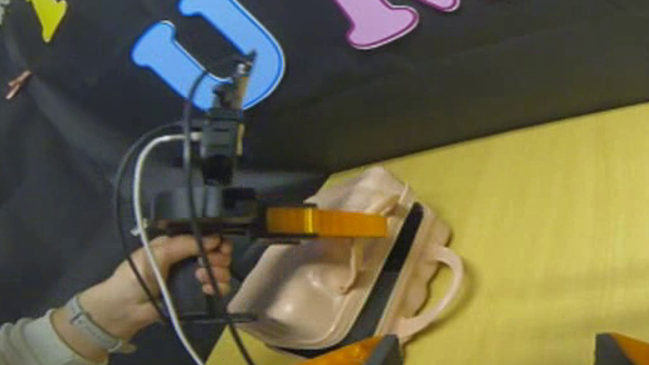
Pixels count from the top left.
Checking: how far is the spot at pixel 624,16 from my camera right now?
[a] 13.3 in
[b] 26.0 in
[a] 13.3 in
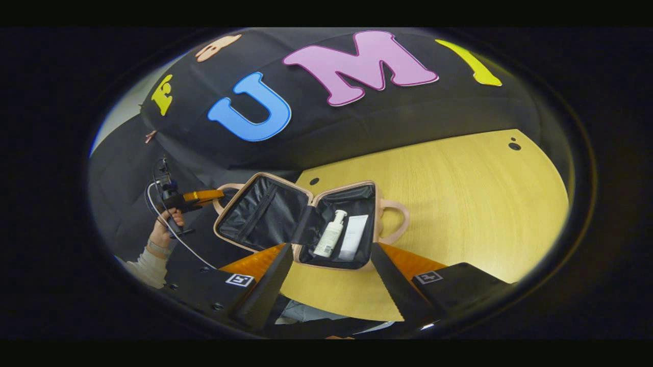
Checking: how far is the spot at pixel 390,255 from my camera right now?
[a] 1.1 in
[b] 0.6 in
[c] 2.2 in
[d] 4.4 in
[d] 4.4 in
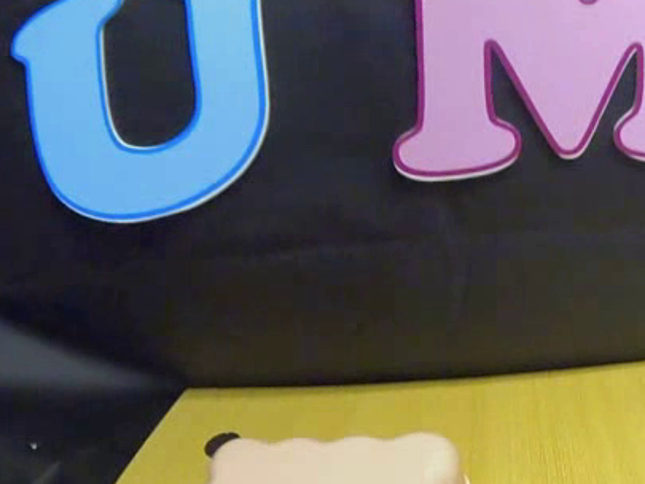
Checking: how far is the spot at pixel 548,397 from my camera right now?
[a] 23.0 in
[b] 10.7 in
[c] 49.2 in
[a] 23.0 in
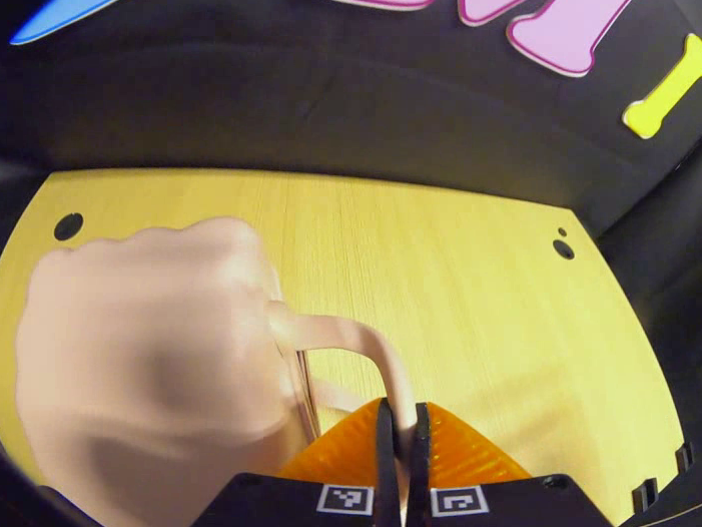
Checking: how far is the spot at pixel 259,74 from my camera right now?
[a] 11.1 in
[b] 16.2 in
[a] 11.1 in
